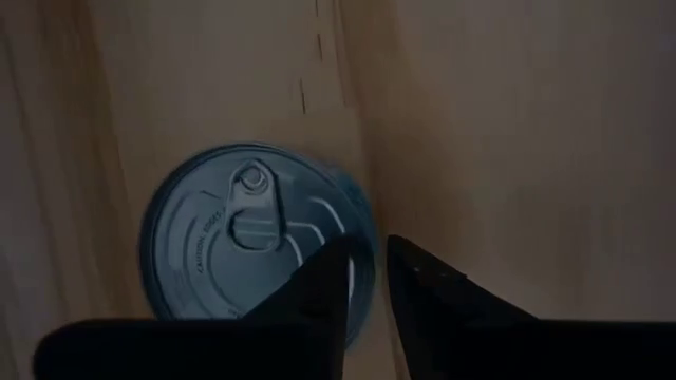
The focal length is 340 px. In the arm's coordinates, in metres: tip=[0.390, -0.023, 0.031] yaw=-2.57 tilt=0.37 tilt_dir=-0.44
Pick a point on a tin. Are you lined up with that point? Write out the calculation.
Tin: at (254, 238)
Spot straight below the gripper: (372, 250)
Error right in the picture ≈ -0.039 m
Error up in the picture ≈ 0.004 m
Picture right, in the arm's axes = (cos(yaw), sin(yaw)) = (cos(-2.57), sin(-2.57)) = (-0.841, -0.541)
Picture up, in the arm's axes = (-sin(yaw), cos(yaw)) = (0.541, -0.841)
Move = error right × picture right + error up × picture up = -0.039 × (-0.841, -0.541) + 0.004 × (0.541, -0.841) = (0.035, 0.018) m
New position = tip + move = (0.390, -0.023) + (0.035, 0.018) = (0.425, -0.005) m
Distance to move = √(0.035² + 0.018²) = 0.039 m
Lined up (within 0.02 m)? 0.039 ≥ 0.02, so no
